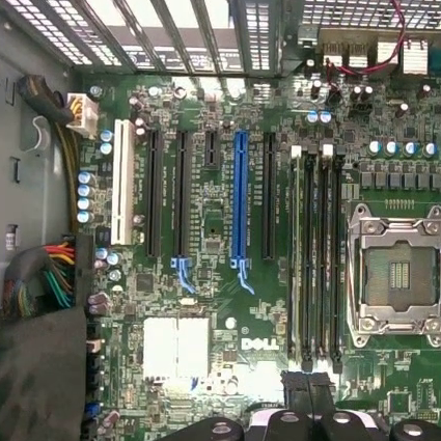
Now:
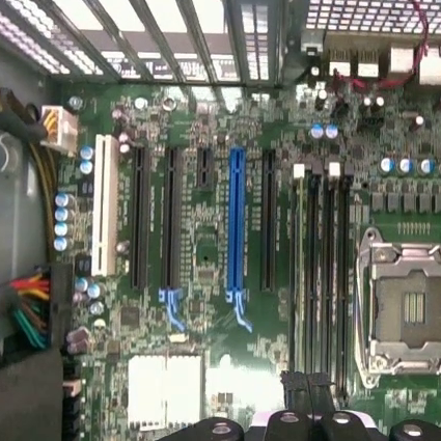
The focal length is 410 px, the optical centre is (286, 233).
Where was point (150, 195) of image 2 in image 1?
[163, 174]
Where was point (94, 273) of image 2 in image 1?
[114, 242]
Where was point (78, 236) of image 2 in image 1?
[98, 210]
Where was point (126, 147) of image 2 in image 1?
[141, 131]
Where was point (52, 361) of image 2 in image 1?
[78, 317]
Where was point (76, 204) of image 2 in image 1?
[96, 182]
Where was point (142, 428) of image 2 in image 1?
[156, 381]
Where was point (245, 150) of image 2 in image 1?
[248, 134]
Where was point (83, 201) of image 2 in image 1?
[102, 180]
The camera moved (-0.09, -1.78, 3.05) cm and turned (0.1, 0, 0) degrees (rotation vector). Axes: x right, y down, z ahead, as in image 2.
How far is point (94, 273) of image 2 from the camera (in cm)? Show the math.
Same point in image 1: (114, 242)
Lens distortion: small
Without the rotation = (114, 242) rotated by (-0.1, 0, 0) degrees = (114, 243)
Shift in y = 243 - 273 = -30 px
Pixels from centre = 243 - 233 = 10 px
Depth = (focal length × move down - pixels from centre × move ahead) / shift = (410 × (-1.78) - 10 × 3.05) / (-30) = (-729.8 - 30.5) / (-30) = -760.3 / (-30) = 25.3 cm
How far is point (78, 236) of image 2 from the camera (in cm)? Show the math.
Same point in image 1: (98, 210)
Lens distortion: small
Without the rotation = (98, 210) rotated by (-0.1, 0, 0) degrees = (98, 211)
Shift in y = 211 - 236 = -25 px
Pixels from centre = 211 - 233 = -22 px
Depth = (focal length × move down - pixels from centre × move ahead) / shift = (410 × (-1.78) - (-22) × 3.05) / (-25) = (-729.8 - (-67.1)) / (-25) = -662.7 / (-25) = 26.5 cm
